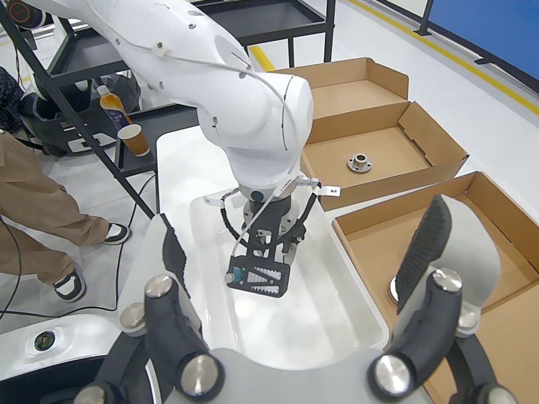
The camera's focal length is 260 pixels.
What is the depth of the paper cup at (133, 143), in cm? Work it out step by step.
True span ≈ 10.9 cm
Endpoints: (127, 126), (139, 156)
Span in the image = √((139 - 127)² + (156 - 126)²) = 32 px
Distance = focal length × true span / span in the image = 260 × 10.9 / 32 = 88.6 cm
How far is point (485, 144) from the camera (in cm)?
147.6
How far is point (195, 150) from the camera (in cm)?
60.2
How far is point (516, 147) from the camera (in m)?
1.459
